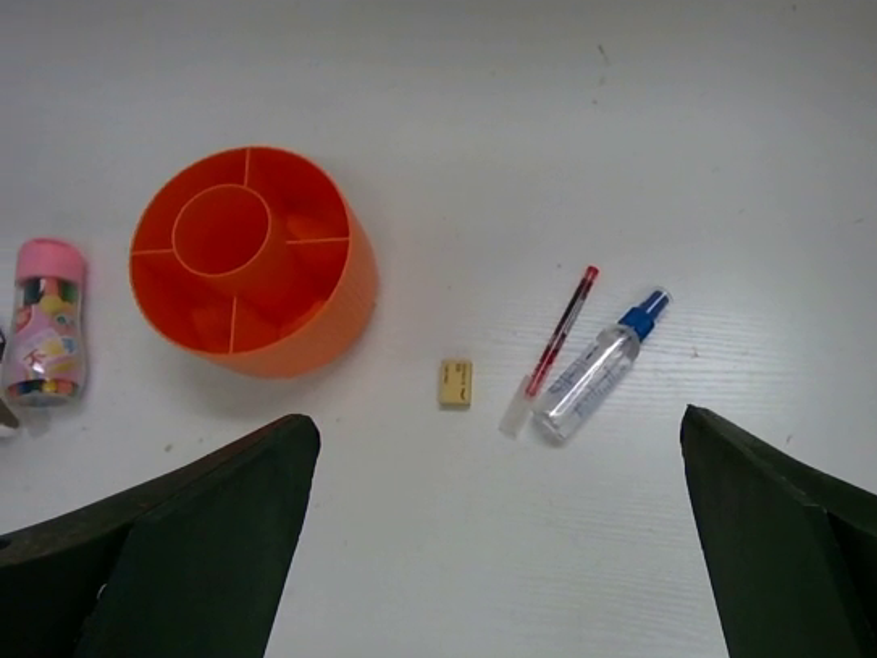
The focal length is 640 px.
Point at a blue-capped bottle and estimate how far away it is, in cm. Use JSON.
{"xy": [598, 371], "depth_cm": 44.8}
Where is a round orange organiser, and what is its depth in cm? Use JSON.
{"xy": [252, 269], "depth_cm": 38.4}
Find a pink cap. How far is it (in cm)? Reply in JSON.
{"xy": [55, 257], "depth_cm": 48.1}
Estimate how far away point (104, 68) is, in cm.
57.0
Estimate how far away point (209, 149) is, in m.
0.54
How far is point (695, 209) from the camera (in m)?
0.51
